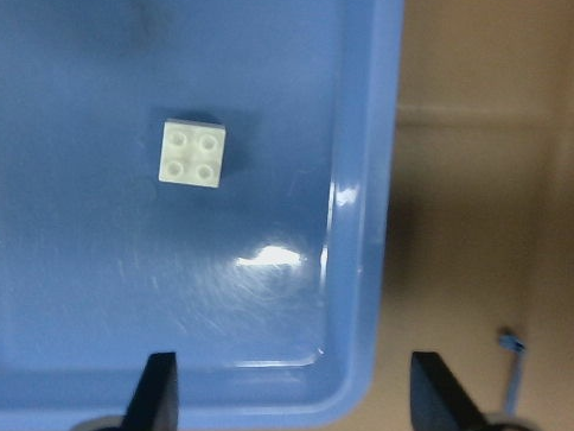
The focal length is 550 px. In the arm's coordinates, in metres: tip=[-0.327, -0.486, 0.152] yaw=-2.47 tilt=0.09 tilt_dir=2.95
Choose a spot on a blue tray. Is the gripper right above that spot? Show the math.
Blue tray: at (56, 20)
Going straight down, the gripper lands at: (262, 221)
Gap right in the image ≈ -0.107 m
Gap up in the image ≈ 0.116 m
Image right, in the arm's axes = (cos(yaw), sin(yaw)) = (cos(-2.47), sin(-2.47)) = (-0.783, -0.622)
Image up, in the arm's axes = (-sin(yaw), cos(yaw)) = (0.622, -0.783)
Move = gap right · image right + gap up · image up = -0.107 · (-0.783, -0.622) + 0.116 · (0.622, -0.783) = (0.156, -0.024) m
New position = tip + move = (-0.327, -0.486) + (0.156, -0.024) = (-0.171, -0.510) m
Length of the move = √(0.156² + (-0.024)²) = 0.158 m
Lined up (within 0.02 m)? 0.158 ≥ 0.02, so no
